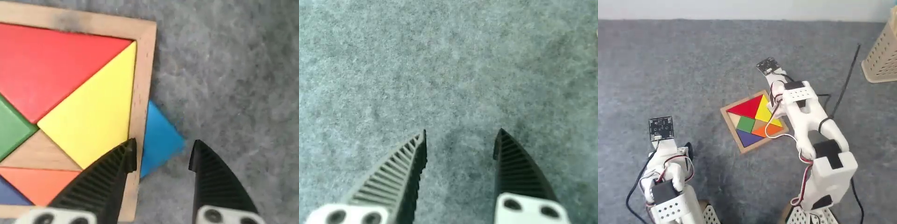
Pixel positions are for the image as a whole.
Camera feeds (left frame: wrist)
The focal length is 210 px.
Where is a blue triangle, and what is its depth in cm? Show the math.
Pixel: (159, 131)
Opposite edges: (145, 139), (184, 143)
Span in the image = sqrt((184 - 145)**2 + (143 - 139)**2) = 39 px
Physical span ~ 2.4 cm
Distance from the camera = focal length * physical span / span in the image = 210 * 2.4 / 39 = 12.9 cm
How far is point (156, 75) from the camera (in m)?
0.12
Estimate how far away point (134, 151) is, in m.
0.12
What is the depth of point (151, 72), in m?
0.12
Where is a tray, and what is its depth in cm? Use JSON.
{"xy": [146, 65], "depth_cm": 11.3}
